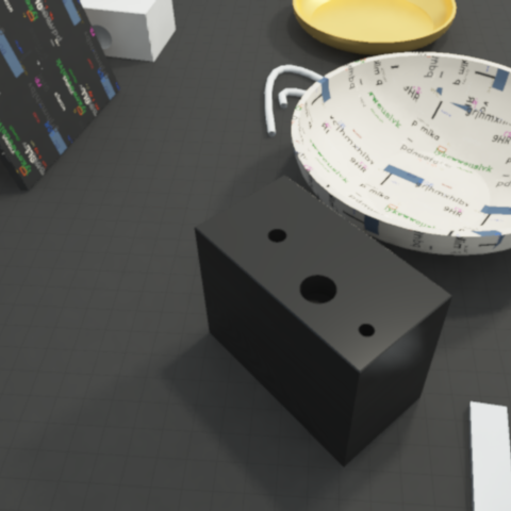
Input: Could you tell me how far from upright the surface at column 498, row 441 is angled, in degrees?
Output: approx. 90 deg
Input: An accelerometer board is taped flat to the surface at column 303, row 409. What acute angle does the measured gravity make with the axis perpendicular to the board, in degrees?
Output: approx. 90 deg
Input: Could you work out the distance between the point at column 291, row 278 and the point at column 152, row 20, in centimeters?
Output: approx. 33.5 centimetres
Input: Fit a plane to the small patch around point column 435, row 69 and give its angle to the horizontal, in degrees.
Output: approx. 74 deg
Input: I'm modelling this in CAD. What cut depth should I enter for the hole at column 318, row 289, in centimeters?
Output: approx. 1.2 centimetres
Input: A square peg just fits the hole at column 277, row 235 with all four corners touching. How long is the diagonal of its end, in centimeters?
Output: approx. 0.8 centimetres
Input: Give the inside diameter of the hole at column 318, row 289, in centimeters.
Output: approx. 1.5 centimetres
